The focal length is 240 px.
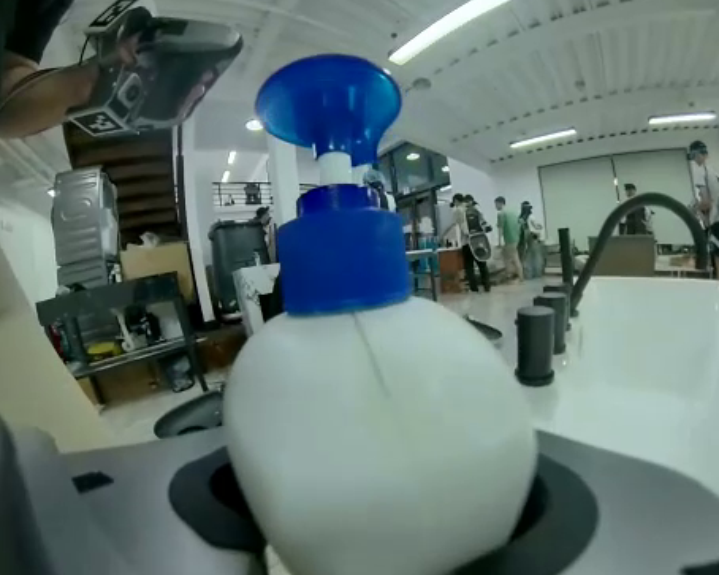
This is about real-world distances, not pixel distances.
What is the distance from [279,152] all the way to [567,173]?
588.9 centimetres

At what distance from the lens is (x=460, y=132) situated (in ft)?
12.182

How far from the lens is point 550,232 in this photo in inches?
181.19

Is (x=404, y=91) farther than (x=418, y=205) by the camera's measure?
No

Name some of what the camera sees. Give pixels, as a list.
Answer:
- blue pump cap (346, 262)

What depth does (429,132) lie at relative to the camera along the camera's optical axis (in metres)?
3.705

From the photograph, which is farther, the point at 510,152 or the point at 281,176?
the point at 510,152

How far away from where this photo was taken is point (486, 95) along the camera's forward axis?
257.6 cm

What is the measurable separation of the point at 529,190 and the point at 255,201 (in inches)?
315.00

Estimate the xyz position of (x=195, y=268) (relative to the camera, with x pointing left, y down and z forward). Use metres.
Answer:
(1.492, -0.184, 1.961)

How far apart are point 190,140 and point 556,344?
9.338 feet

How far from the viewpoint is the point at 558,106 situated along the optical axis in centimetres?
250.6

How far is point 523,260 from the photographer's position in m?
4.383

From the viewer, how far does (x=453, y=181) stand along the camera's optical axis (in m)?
6.349

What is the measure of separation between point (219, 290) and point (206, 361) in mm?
699

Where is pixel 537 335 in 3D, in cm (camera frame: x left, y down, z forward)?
(-18.4, 4.8, 20.8)

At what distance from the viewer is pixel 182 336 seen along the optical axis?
165.9 centimetres
